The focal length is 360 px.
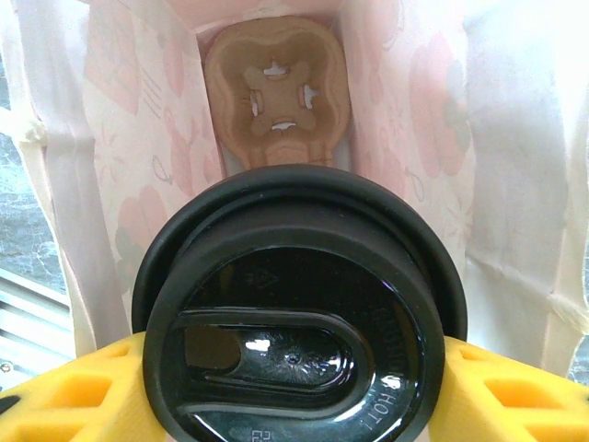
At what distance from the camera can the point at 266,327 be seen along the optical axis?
8.1 cm

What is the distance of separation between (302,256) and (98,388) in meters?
0.05

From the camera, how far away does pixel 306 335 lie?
0.267ft

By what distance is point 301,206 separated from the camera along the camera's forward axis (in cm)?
8.2

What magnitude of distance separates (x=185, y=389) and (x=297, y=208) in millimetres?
48

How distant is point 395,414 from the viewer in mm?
79

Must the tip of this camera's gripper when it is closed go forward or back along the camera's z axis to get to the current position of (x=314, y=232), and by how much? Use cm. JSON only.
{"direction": "back", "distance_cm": 2.0}

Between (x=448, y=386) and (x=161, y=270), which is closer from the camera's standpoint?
(x=448, y=386)

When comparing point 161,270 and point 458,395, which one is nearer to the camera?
point 458,395

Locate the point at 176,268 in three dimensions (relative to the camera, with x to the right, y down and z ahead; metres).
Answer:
(-0.027, 0.011, 0.078)

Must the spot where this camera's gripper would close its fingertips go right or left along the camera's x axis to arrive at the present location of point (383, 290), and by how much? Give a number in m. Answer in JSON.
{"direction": "right", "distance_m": 0.018}

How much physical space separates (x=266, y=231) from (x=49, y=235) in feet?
1.18

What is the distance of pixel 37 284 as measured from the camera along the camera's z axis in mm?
353

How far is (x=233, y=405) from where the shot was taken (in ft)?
0.26

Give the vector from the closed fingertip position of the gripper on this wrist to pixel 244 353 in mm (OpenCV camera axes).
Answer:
(-13, -4, -11)

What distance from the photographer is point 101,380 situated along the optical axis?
0.230ft

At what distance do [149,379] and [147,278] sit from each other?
0.03m

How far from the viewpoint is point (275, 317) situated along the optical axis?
0.08 metres

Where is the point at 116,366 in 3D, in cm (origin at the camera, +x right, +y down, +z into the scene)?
(-3.8, 3.1, 7.4)

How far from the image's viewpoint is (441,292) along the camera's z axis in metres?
0.09

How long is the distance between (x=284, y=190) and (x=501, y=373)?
59 millimetres

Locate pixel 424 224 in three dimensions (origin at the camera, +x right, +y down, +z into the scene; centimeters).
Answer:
(3.1, 0.2, 8.7)

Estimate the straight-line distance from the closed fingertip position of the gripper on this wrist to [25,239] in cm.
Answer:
36.8
